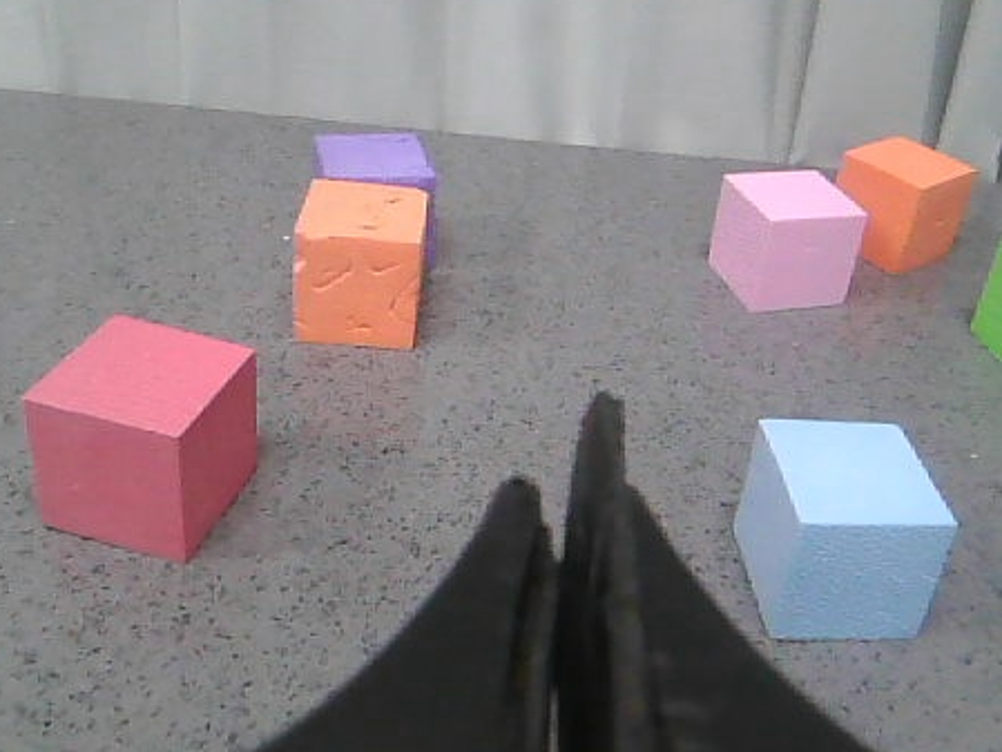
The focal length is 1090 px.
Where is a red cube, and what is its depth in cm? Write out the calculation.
Pixel: (143, 418)
Opposite edges: (24, 403), (255, 465)
Size in pixels = √((255 - 24)² + (465 - 403)²) = 239 px
Actual size ≈ 9.3 cm
Depth = focal length × actual size / size in pixels = 1090 × 9.3 / 239 = 42.4 cm
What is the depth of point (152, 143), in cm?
72.6
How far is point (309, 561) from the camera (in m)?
0.424
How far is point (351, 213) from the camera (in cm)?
53.9
